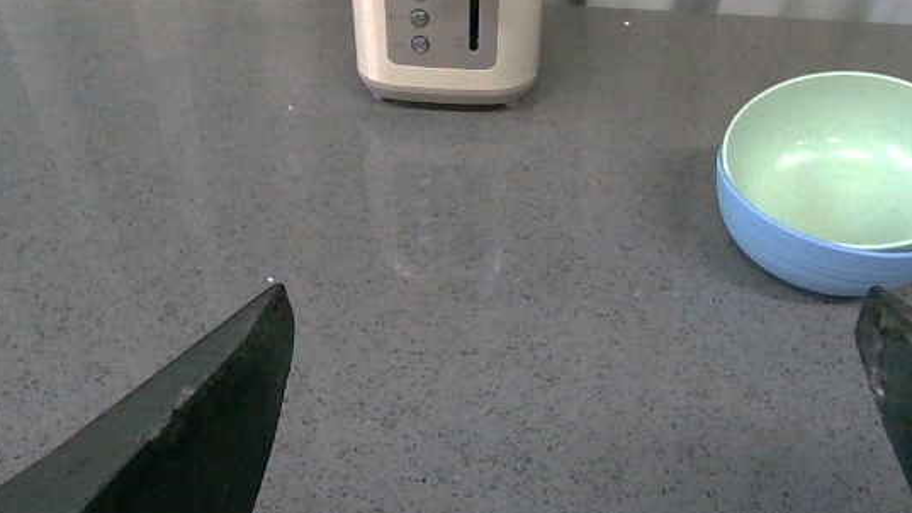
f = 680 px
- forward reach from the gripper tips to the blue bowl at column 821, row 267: 19.7 centimeters.
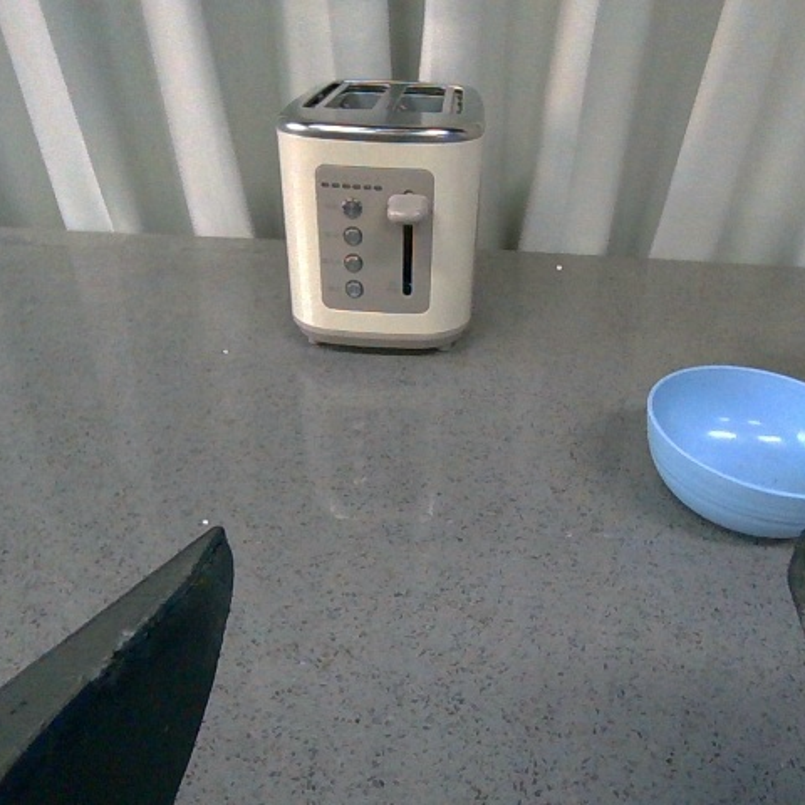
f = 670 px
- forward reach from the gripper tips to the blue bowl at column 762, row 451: 27.9 centimeters.
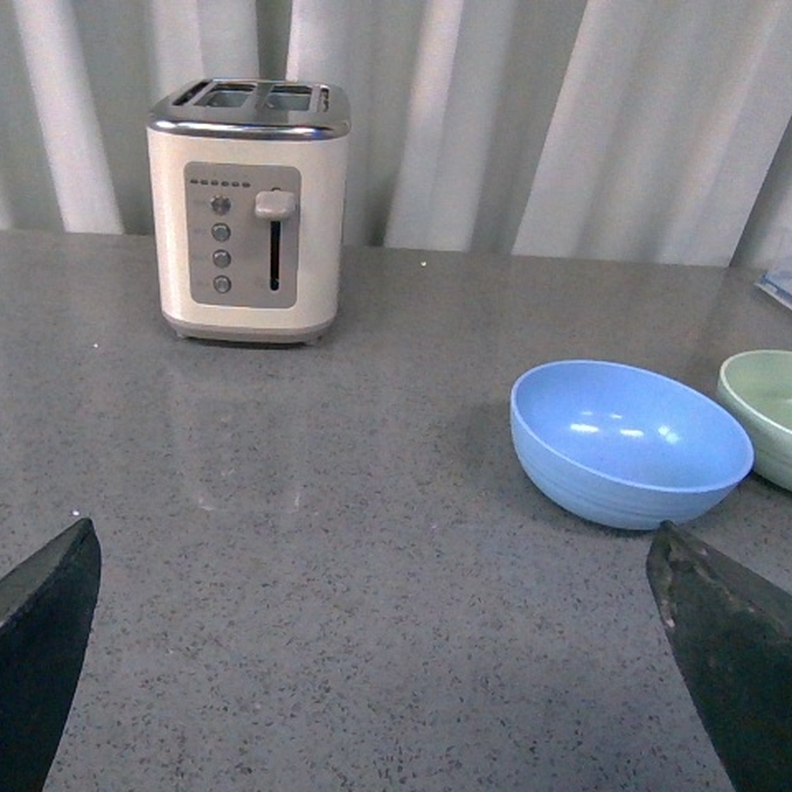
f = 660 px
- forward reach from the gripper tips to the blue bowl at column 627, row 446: 27.6 centimeters.
